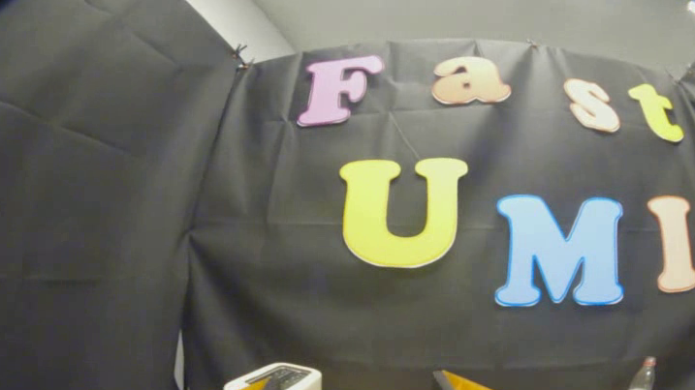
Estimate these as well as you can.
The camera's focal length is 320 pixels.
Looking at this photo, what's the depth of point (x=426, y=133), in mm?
888 millimeters
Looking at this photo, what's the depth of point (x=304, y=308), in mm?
790 millimeters
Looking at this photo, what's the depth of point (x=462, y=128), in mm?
863 millimeters
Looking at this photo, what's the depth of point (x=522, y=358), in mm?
560 millimeters
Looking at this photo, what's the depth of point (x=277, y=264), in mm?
857 millimeters
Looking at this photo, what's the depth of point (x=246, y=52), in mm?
1411 millimeters
